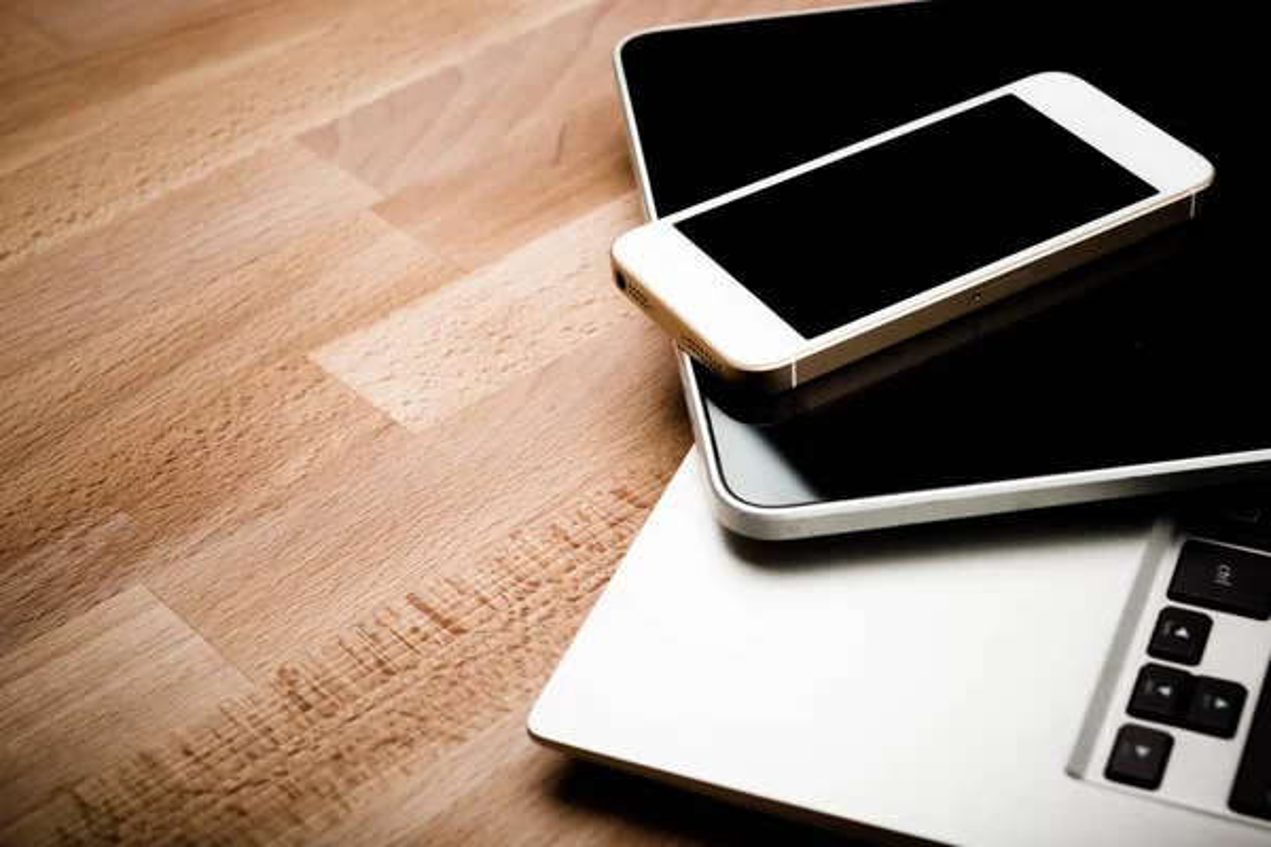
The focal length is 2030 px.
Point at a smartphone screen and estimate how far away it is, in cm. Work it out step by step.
Pixel: (914, 212)
Opposite edges: (723, 267), (1121, 166)
Span in pixels = √((1121 - 723)² + (267 - 166)²) = 411 px
Real span ≈ 8.8 cm
Depth = focal length · real span / span in pixels = 2030 · 8.8 / 411 = 43.5 cm
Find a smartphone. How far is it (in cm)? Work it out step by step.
Pixel: (905, 229)
Opposite edges: (647, 314), (1197, 153)
Span in pixels = √((1197 - 647)² + (314 - 153)²) = 573 px
Real span ≈ 12.1 cm
Depth = focal length · real span / span in pixels = 2030 · 12.1 / 573 = 42.9 cm
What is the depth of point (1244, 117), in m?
0.47
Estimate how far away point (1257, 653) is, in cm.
36.7
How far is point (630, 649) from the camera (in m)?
0.38
